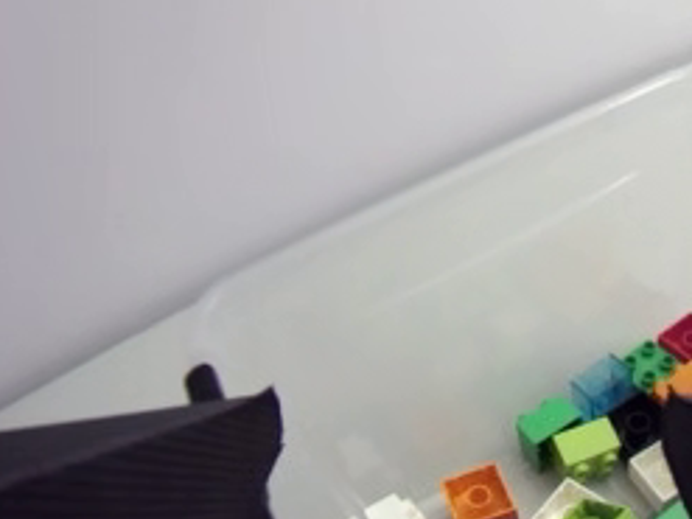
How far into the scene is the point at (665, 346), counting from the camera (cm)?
Close to 33.6 centimeters.
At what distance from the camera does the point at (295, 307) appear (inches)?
10.0 inches, roughly.
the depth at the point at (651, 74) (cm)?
About 62.4 centimeters from the camera.
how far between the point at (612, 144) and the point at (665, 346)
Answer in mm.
It comes to 138 millimeters.
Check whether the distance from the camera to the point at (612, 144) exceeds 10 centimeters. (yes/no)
yes
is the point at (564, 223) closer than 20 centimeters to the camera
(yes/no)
no
